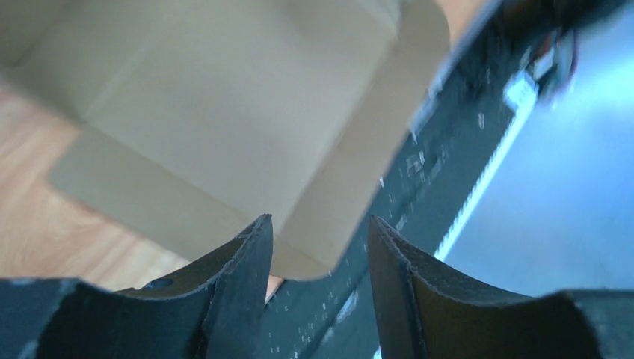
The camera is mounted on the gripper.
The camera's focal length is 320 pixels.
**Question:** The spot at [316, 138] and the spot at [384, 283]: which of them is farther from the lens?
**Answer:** The spot at [316, 138].

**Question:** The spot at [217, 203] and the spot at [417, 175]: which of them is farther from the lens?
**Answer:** The spot at [417, 175].

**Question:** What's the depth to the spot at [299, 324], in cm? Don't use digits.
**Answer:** Twenty-nine centimetres.

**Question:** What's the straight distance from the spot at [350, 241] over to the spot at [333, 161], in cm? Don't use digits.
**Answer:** Eight centimetres.

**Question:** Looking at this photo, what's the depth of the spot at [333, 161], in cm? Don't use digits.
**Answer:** Thirty-two centimetres.

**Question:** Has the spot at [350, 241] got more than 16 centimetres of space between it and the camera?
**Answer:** Yes.

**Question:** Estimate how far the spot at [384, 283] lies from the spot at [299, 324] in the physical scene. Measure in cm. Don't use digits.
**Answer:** Twenty-one centimetres.

